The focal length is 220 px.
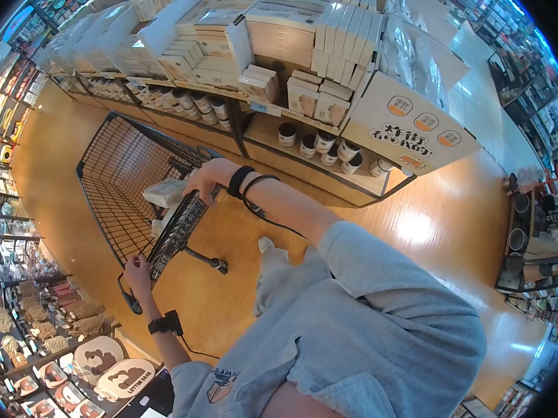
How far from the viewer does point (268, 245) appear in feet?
4.684

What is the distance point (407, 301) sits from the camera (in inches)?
7.17

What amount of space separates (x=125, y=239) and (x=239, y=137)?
830 mm

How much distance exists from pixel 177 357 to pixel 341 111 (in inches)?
33.75

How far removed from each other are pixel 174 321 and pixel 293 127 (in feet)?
3.220

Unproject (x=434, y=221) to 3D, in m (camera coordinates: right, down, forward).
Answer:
(1.339, 0.100, 1.497)

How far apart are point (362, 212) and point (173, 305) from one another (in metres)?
1.742

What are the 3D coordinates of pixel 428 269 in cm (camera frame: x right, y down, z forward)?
(129.5, 51.1, 146.4)

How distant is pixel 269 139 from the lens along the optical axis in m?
1.166

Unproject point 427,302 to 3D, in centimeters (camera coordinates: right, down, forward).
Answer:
(15.2, 9.3, 16.4)

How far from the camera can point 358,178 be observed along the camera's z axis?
1160 mm

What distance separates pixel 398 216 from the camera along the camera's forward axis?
59.92 inches

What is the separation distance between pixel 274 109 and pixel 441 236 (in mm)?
1740

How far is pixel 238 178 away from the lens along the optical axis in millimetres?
398

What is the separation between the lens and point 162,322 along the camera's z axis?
441mm

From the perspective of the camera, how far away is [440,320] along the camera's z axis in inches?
5.54

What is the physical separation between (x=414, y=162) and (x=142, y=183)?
1.457 meters

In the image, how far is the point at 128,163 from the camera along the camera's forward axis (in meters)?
1.125
